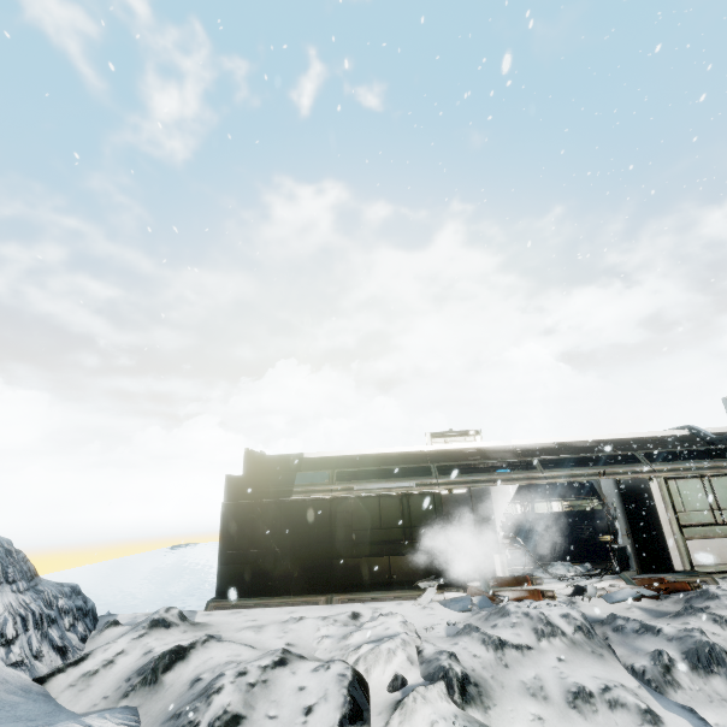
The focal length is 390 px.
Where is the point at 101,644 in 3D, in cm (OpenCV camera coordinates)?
(-585, 634, 854)

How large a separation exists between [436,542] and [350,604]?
3.13 meters

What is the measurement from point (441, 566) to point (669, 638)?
5.65m

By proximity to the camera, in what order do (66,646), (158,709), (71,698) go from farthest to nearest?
(66,646) → (71,698) → (158,709)

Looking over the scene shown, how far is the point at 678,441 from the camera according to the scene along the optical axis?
15177 millimetres

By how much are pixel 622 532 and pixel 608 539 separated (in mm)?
8326

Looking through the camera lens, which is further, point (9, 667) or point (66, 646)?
point (66, 646)

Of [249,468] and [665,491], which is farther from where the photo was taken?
[249,468]

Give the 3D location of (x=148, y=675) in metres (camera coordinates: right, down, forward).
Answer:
(-3.99, 5.84, 7.09)

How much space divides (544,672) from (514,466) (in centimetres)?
1185

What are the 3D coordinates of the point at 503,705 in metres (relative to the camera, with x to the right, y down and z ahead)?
(2.30, 5.67, 6.33)

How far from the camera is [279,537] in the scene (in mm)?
12251

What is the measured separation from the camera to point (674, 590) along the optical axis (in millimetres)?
9952

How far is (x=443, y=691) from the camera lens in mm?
6272

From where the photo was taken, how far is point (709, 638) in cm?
737

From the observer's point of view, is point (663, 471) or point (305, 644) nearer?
point (305, 644)

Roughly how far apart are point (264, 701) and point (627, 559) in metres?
11.0

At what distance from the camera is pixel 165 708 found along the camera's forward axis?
6461 mm

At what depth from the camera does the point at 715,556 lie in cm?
1160

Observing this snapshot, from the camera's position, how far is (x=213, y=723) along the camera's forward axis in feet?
18.8

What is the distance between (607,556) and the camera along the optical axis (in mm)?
17124

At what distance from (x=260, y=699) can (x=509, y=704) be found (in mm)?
4072

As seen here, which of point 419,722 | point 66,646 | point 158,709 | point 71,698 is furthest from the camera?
point 66,646
